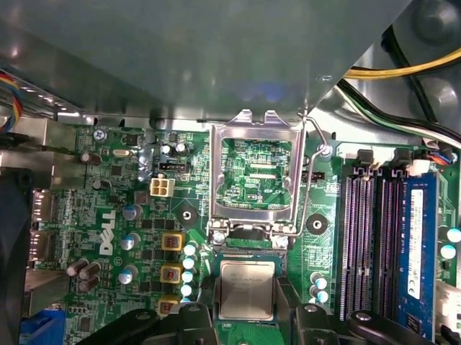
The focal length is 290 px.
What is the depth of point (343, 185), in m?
0.163
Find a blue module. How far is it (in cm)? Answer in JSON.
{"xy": [418, 251], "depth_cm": 13.9}
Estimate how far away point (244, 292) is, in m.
0.155
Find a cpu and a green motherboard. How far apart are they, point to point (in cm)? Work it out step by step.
Cpu: pixel (246, 290), depth ≈ 15.5 cm
Green motherboard: pixel (122, 237), depth ≈ 16.3 cm
Gap in the image plane ≈ 7.6 cm
Depth gap = 16.3 - 15.5 = 0.8 cm
Straight-line distance = √(gap in the image plane² + depth gap²) = √(7.6² + 0.8²) = 7.6 cm
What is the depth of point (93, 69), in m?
0.106
